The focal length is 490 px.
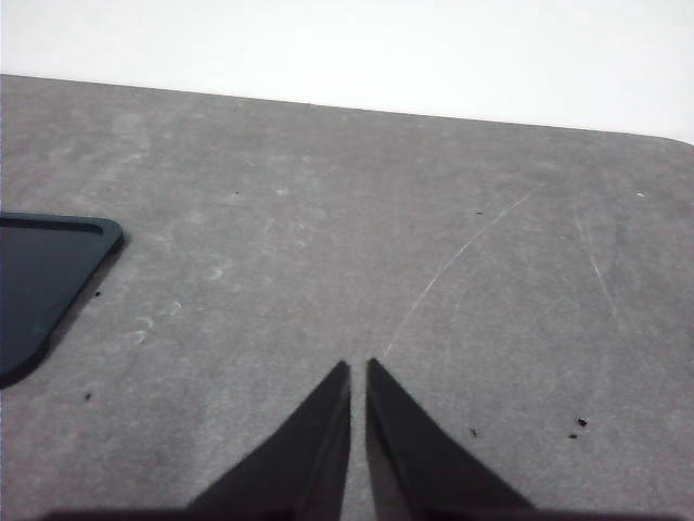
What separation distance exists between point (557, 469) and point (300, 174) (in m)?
0.35

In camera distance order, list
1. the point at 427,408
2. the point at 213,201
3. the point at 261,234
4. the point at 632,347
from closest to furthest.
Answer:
the point at 427,408
the point at 632,347
the point at 261,234
the point at 213,201

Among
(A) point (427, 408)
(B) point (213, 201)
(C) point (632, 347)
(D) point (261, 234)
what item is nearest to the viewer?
(A) point (427, 408)

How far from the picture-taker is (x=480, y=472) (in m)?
0.07

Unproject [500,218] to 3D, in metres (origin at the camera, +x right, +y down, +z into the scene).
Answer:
(0.136, -0.038, 0.460)

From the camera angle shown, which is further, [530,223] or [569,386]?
[530,223]

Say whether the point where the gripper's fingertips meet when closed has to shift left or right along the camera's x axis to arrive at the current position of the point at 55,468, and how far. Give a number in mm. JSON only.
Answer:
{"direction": "left", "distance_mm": 133}

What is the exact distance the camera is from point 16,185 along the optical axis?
42.0 centimetres

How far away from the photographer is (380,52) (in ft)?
2.09

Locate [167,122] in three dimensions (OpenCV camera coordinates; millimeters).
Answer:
(-222, -161, 579)

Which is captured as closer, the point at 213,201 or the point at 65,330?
the point at 65,330

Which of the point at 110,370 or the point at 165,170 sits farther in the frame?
the point at 165,170

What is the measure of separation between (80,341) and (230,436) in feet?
0.37

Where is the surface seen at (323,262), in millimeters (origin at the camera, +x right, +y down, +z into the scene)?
(-24, 2, 371)

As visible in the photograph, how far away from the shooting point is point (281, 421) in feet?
0.82

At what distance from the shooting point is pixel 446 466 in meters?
0.07

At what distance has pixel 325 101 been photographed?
2.227 ft

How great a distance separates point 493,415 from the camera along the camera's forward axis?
0.872 ft

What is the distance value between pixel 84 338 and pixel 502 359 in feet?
0.81

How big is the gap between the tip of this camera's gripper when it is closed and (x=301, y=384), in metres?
0.15

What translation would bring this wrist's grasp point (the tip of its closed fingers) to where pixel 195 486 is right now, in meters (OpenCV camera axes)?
(-0.071, 0.071, 0.093)

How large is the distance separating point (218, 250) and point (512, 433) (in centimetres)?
23.8

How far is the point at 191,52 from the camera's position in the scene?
2.108 feet

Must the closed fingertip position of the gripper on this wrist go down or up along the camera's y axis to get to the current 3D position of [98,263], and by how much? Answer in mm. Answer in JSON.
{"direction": "up", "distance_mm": 27}

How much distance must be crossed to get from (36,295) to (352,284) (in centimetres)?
20.0

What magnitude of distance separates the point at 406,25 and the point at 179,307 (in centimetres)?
47.9

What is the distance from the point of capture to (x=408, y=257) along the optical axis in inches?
15.24
